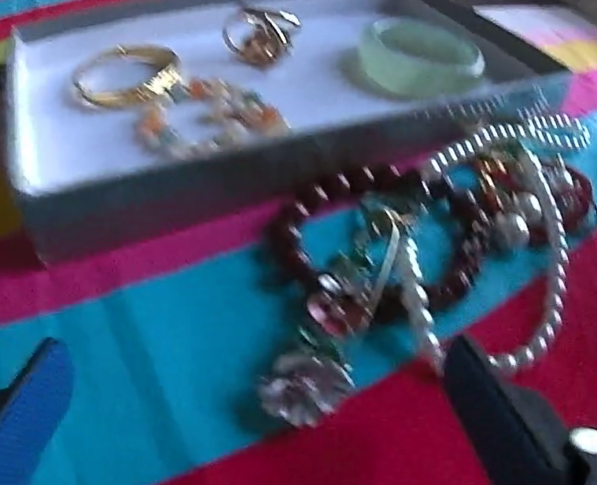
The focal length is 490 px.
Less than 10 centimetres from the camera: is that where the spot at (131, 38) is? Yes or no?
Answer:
no
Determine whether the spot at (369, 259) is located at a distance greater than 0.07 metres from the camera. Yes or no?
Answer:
yes
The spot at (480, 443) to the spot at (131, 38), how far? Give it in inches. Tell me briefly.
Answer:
A string stretched from the spot at (480, 443) to the spot at (131, 38) would measure 11.3 inches.
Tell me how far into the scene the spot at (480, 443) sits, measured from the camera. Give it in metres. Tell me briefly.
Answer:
The estimated depth of the spot at (480, 443) from the camera is 0.091 metres.
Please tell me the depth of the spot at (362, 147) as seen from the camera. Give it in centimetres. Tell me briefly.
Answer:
The camera is separated from the spot at (362, 147) by 19.5 centimetres.
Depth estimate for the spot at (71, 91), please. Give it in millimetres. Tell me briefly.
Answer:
The range from the camera to the spot at (71, 91) is 236 millimetres.
